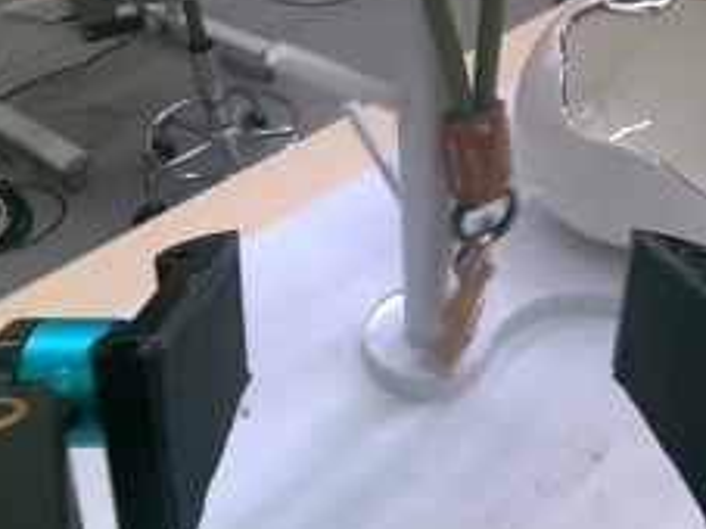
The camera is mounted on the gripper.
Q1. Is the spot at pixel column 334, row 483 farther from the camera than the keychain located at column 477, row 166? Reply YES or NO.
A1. YES

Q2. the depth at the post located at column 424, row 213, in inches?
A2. 9.6 inches

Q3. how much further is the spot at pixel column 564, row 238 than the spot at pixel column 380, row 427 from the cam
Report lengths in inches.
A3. 2.1 inches

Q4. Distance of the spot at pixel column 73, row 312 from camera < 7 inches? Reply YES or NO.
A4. NO

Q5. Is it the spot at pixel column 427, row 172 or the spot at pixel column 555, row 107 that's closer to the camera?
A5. the spot at pixel column 427, row 172

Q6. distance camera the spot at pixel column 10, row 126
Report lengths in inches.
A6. 60.4 inches

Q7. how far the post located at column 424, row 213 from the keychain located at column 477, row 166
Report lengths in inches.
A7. 1.2 inches

